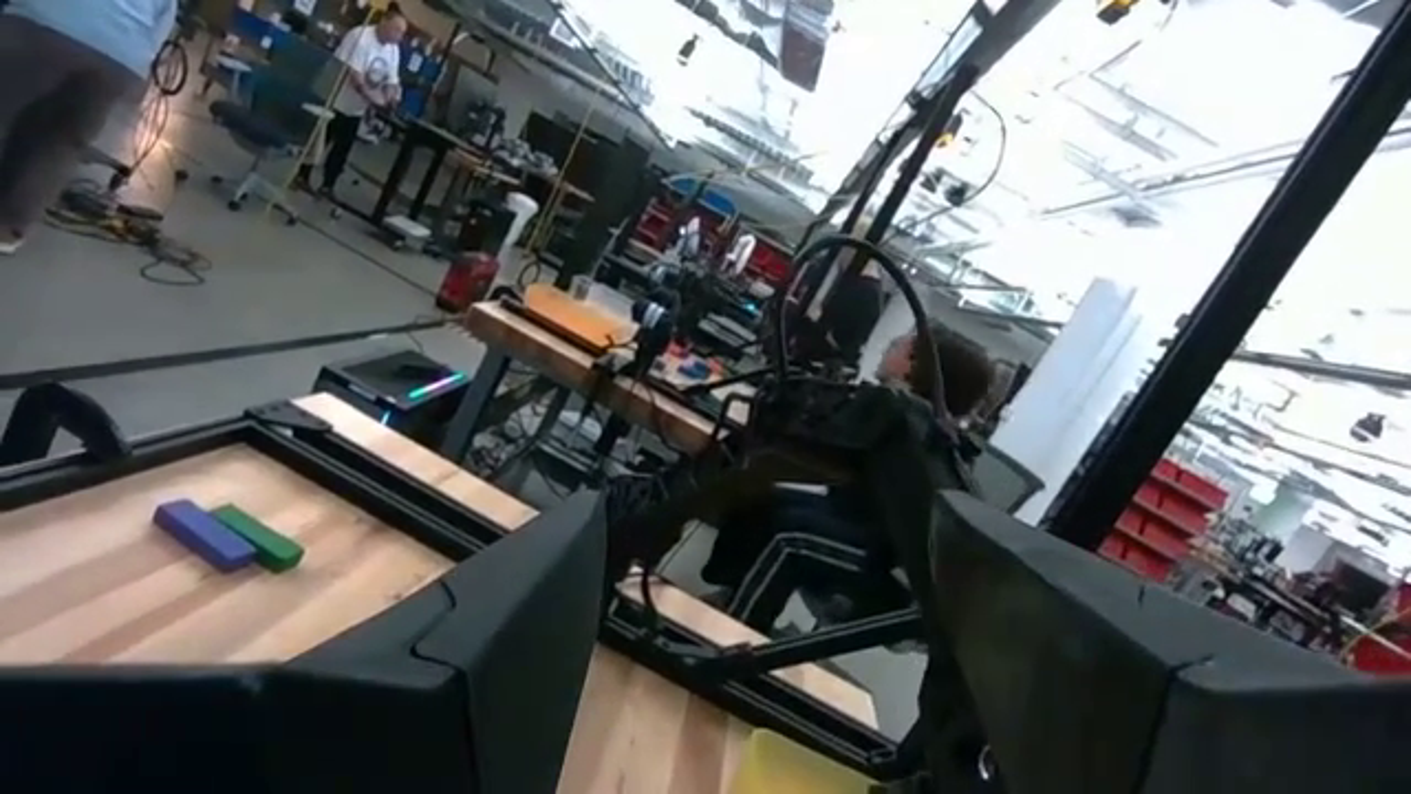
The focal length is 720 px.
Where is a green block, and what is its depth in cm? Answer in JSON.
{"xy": [276, 550], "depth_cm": 56.0}
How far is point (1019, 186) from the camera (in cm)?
470.3
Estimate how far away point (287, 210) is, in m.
4.666
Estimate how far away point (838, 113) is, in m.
4.941
